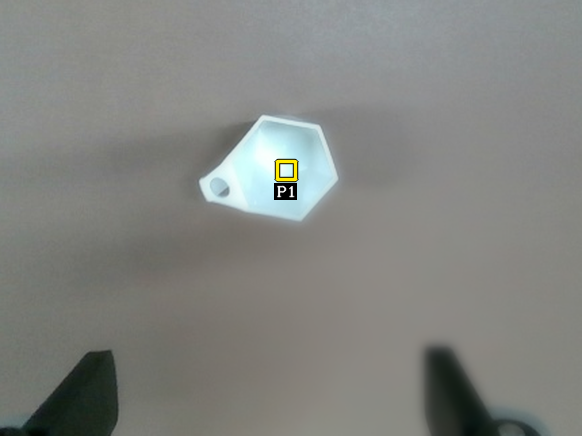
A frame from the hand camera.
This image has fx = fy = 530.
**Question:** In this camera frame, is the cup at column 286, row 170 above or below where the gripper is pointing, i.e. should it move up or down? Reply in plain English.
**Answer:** Camera frame says up.

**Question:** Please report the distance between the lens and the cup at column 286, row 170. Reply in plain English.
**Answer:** Maybe 0.480 m.

